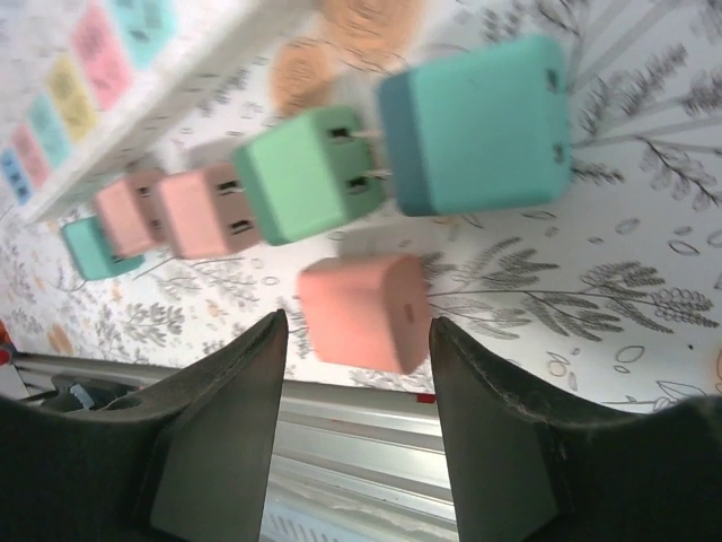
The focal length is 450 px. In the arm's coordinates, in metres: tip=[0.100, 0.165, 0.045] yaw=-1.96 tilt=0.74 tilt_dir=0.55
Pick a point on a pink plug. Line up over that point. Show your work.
Pink plug: pixel (363, 313)
Where the gripper would land: (371, 316)
Gap right in the picture ≈ -0.003 m
Gap up in the picture ≈ 0.001 m
Picture right, in the arm's axes = (cos(yaw), sin(yaw)) = (cos(-1.96), sin(-1.96)) = (-0.379, -0.925)
Picture up, in the arm's axes = (-sin(yaw), cos(yaw)) = (0.925, -0.379)
Move = gap right · picture right + gap up · picture up = -0.003 · (-0.379, -0.925) + 0.001 · (0.925, -0.379) = (0.002, 0.002) m
Goal = tip + move = (0.100, 0.165) + (0.002, 0.002) = (0.102, 0.167) m
Distance to move = √(0.002² + 0.002²) = 0.003 m
Lined up already (within 0.02 m)? 0.003 < 0.02, so yes
